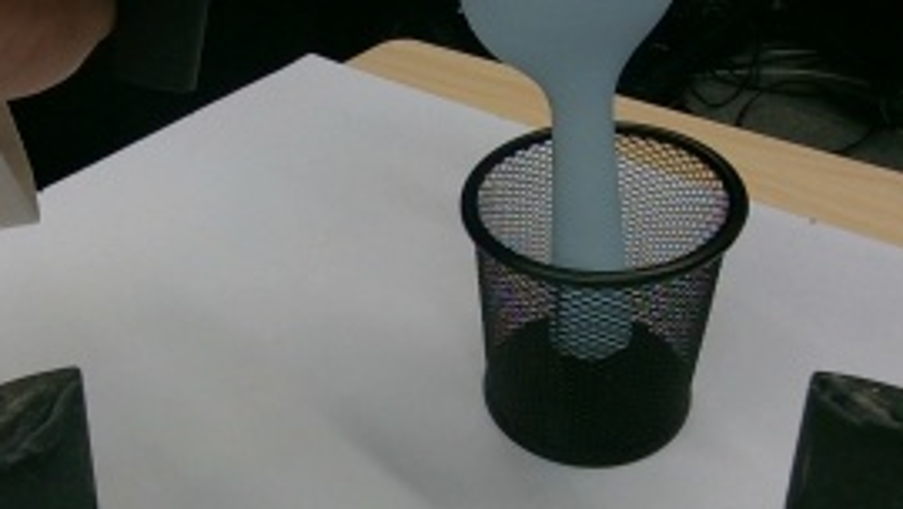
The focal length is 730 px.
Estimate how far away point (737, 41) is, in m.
1.78
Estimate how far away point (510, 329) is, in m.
0.25
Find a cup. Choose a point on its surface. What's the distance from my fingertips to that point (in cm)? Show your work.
Where the fingertips would meet: pixel (430, 403), depth ≈ 11.2 cm
Cup: pixel (593, 336), depth ≈ 23.0 cm
Forward = object depth − fingertip depth = 23.0 − 11.2 = 11.8 cm
Right of the fingertips ≈ 6.1 cm
Down from the fingertips ≈ -1.2 cm
Distance = √(forward² + right² + down²) = √(11.8² + 6.1² + (-1.2)²) = 13.3 cm
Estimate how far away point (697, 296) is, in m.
0.23
